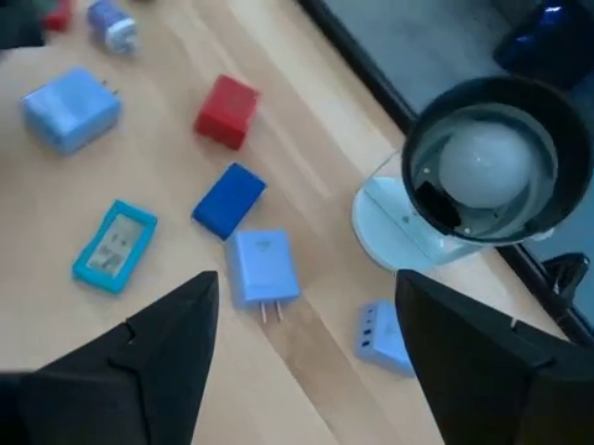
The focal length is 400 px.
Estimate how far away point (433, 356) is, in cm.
8.6
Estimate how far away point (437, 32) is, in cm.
236.7
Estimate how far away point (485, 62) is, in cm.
244.1
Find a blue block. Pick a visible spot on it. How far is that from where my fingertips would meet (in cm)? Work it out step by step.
Where the fingertips would meet: at (312, 288), depth ≈ 10.9 cm
Blue block: at (71, 109), depth ≈ 29.8 cm
Forward = object depth − fingertip depth = 29.8 − 10.9 = 18.9 cm
Right of the fingertips ≈ -16.1 cm
Down from the fingertips ≈ -10.1 cm
Total distance = √(forward² + right² + down²) = √(18.9² + (-16.1)² + (-10.1)²) = 26.8 cm
